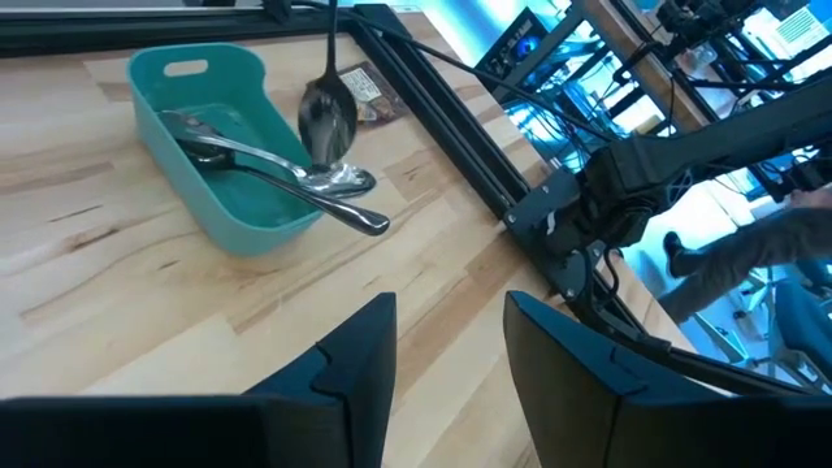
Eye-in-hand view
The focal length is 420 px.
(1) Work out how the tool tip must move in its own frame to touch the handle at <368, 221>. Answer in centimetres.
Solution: left: 4.4 cm, down: 3.1 cm, forward: 17.3 cm
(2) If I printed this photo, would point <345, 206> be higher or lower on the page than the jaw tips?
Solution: higher
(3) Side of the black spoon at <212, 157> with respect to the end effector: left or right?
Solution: left
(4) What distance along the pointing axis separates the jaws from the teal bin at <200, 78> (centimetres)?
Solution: 25.2 cm
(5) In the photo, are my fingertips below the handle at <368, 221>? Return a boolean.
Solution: true
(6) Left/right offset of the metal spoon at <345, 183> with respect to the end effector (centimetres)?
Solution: left: 6.4 cm
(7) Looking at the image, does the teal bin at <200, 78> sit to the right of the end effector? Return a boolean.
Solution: false
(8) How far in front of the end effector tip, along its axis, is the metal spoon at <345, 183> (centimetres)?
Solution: 20.1 cm
